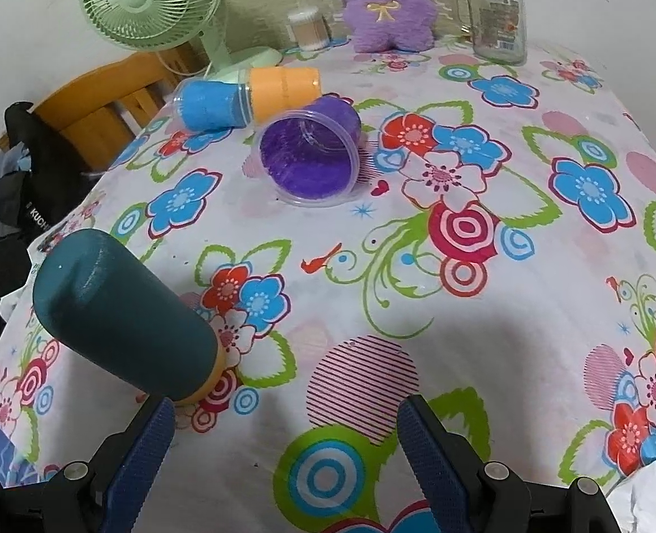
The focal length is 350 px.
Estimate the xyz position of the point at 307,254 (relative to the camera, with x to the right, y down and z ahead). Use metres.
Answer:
(-0.014, -0.008, 0.236)

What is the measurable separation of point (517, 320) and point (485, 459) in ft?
0.255

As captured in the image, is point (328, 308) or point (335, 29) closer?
point (328, 308)

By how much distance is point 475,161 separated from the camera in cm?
25.7

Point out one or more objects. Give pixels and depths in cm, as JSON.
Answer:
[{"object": "flowered tablecloth", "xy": [485, 317], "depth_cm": 18.0}, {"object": "teal cup", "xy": [129, 317], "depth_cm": 12.9}]

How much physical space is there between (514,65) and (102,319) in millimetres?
520

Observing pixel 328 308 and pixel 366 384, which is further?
pixel 328 308

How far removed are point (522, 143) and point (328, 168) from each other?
0.177 m

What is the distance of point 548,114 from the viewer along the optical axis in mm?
285

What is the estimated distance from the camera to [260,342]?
0.202m

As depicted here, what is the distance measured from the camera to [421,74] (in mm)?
374

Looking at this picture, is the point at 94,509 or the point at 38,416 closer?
the point at 94,509

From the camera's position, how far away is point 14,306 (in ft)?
1.553

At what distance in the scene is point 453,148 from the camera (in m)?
0.272

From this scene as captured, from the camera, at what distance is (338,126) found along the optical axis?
8.47 inches

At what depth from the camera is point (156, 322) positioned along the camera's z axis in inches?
5.68

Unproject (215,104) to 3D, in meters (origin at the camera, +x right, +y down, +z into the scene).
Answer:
(-0.121, -0.188, 0.351)
